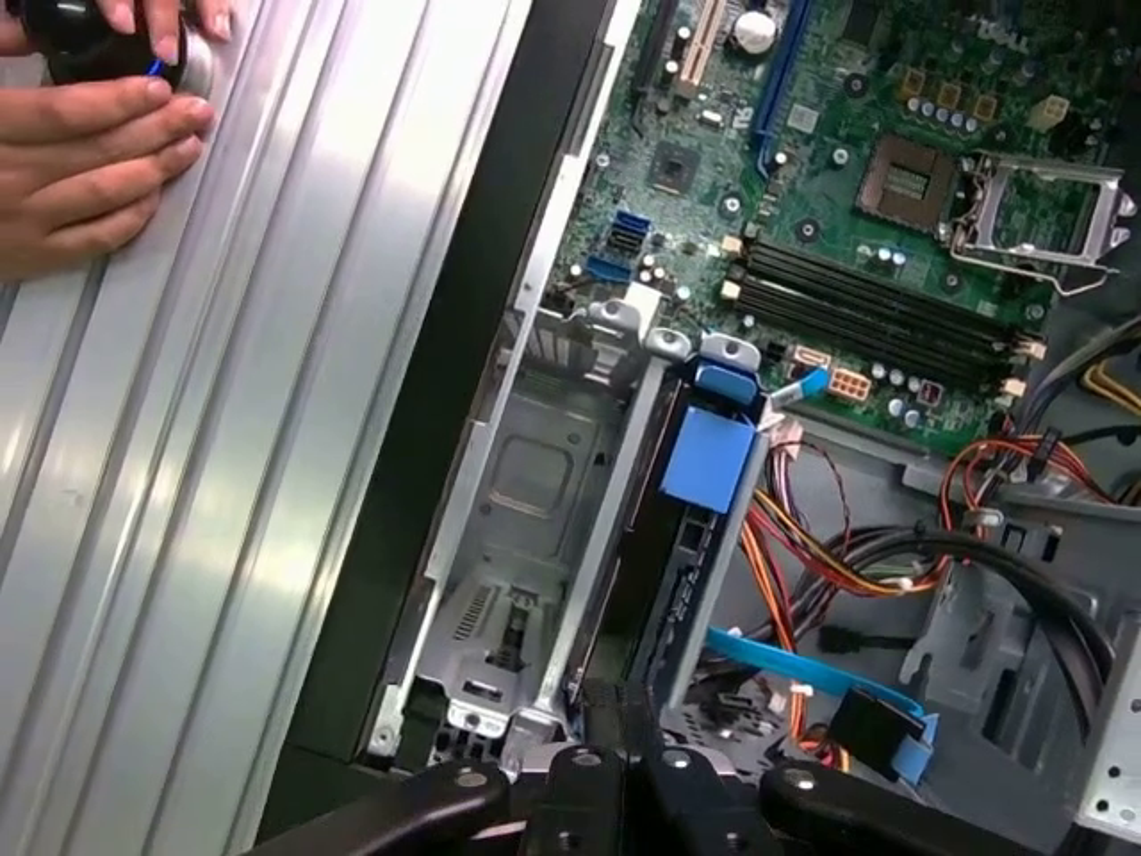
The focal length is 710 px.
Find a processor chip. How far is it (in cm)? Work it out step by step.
Location: (910, 182)
Opposite edges: (869, 170), (948, 198)
Apparent span = sqrt((948 - 869)^2 + (198 - 170)^2) = 84 px
Actual span: about 4.1 cm
Depth = focal length * actual span / apparent span = 710 * 4.1 / 84 = 34.7 cm
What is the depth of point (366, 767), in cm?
18.6
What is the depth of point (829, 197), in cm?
34.0
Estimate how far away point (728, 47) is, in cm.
33.8
